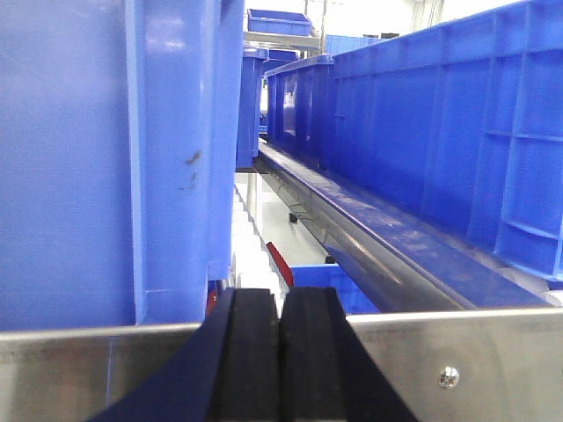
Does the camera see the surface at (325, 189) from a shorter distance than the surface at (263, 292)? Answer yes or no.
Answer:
No
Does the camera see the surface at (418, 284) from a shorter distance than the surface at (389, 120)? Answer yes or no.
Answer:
Yes
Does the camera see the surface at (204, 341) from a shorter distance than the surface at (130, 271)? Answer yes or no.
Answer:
Yes
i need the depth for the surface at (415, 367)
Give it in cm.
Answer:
The surface at (415, 367) sits about 18.8 centimetres away.
